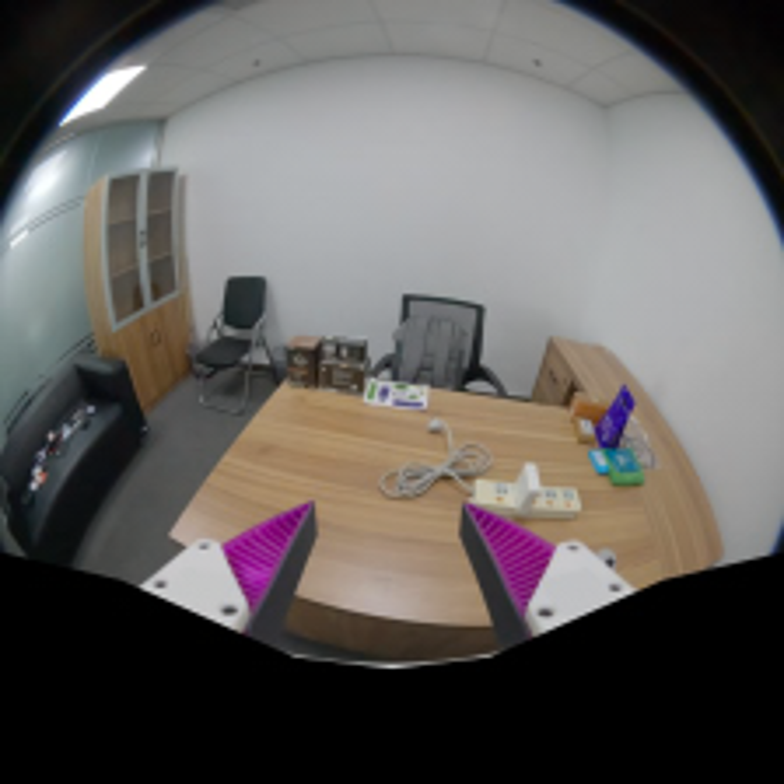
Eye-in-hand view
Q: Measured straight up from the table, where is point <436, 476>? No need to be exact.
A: It's 2 centimetres up.
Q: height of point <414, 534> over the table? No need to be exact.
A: Its height is 0 centimetres.
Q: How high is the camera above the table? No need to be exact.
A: The camera is at 53 centimetres.
